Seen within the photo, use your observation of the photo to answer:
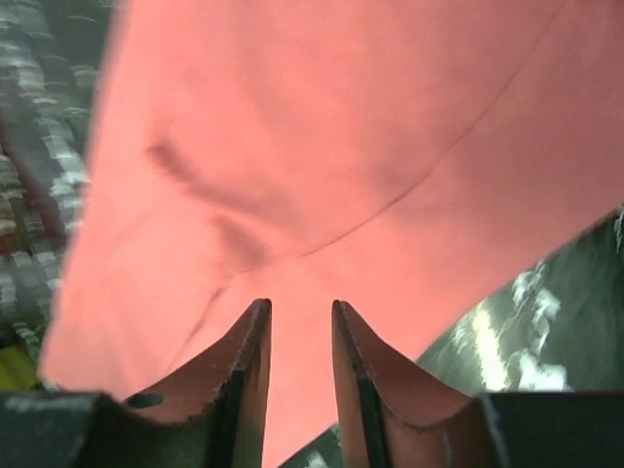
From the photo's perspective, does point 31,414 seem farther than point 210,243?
No

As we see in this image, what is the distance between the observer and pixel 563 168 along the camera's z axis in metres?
0.162

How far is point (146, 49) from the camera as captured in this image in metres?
0.271

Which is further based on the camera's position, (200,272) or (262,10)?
(200,272)

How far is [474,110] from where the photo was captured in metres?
0.174

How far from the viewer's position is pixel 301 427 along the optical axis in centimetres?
29.7

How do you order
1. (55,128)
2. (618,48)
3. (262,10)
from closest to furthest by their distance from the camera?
(618,48) → (262,10) → (55,128)

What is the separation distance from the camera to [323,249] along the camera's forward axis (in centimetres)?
23.8

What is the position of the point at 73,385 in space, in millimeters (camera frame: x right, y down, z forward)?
(-272, 173, 533)

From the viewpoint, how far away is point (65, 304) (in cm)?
46.9

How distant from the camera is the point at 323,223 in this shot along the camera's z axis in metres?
0.233

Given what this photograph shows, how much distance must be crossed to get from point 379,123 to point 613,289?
10.6cm

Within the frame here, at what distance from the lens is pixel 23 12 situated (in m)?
0.340

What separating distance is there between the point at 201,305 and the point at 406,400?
26.5 cm

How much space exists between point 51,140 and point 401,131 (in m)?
0.309

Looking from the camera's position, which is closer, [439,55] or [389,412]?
[389,412]

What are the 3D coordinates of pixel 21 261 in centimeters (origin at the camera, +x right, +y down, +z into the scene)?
(-31.7, 3.0, 51.2)

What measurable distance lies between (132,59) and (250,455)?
10.11 inches

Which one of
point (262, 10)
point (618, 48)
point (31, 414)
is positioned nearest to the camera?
point (31, 414)

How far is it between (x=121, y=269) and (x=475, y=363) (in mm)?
277

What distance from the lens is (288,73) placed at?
0.710 ft

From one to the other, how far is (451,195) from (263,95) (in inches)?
3.99

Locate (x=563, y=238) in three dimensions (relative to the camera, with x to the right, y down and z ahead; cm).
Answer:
(8.8, 0.2, 16.8)
